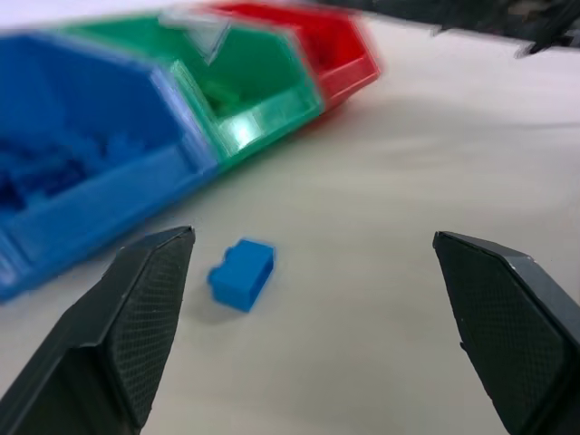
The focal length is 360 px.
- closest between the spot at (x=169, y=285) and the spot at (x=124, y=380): the spot at (x=124, y=380)
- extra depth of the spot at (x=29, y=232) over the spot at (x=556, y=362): 8.3cm
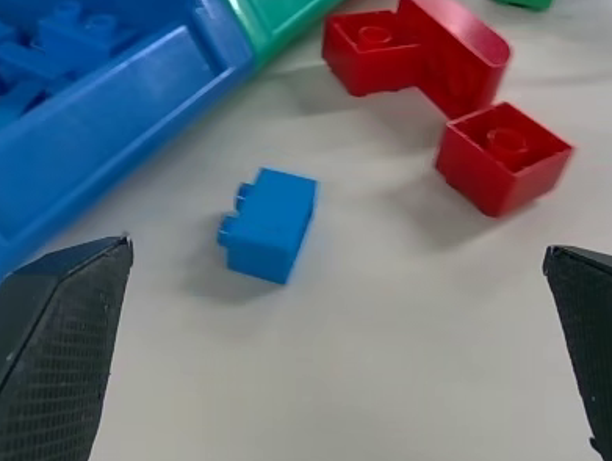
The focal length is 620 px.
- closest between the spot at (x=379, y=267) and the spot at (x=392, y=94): the spot at (x=379, y=267)
